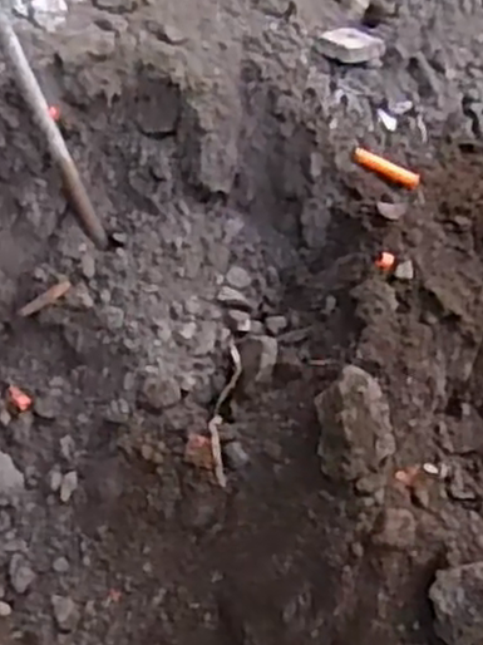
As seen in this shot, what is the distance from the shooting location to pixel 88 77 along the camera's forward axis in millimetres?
1407

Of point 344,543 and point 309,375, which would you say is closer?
point 344,543

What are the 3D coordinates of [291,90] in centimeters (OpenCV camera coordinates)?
(7.4, -34.1, 145.3)

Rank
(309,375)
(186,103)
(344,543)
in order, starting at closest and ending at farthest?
(344,543), (309,375), (186,103)

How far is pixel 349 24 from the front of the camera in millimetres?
1594

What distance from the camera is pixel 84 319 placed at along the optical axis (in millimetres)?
1460

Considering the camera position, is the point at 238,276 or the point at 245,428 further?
the point at 238,276

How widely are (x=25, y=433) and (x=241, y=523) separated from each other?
392 mm

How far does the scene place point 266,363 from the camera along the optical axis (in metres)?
1.342

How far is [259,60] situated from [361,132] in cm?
18.8

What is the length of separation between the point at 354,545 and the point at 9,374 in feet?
2.072

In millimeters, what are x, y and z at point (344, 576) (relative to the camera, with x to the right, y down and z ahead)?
(130, 319, 1180)

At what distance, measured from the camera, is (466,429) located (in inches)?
52.32

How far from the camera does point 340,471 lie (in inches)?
47.49

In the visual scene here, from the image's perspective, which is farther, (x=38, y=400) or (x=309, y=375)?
(x=38, y=400)

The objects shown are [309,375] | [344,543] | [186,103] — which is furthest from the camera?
[186,103]

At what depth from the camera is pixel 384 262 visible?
53.34 inches

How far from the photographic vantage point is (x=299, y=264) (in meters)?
1.469

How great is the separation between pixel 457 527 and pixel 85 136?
791mm

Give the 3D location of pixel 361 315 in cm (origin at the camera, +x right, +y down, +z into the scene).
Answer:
(16.2, -0.8, 129.5)

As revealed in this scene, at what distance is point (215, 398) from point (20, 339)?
338mm

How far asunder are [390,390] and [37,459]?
22.16 inches

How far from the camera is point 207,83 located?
144.3cm
